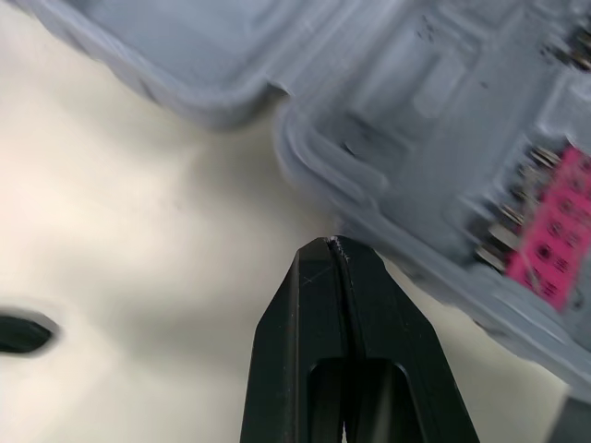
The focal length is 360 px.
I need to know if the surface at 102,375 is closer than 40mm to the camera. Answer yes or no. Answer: No
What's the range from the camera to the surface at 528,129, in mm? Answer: 125mm
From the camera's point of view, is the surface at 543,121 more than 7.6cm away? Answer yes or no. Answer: Yes
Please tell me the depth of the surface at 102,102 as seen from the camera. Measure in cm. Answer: 10.9cm
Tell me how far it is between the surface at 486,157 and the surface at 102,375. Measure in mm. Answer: 131mm
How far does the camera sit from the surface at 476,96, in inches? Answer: 4.9in
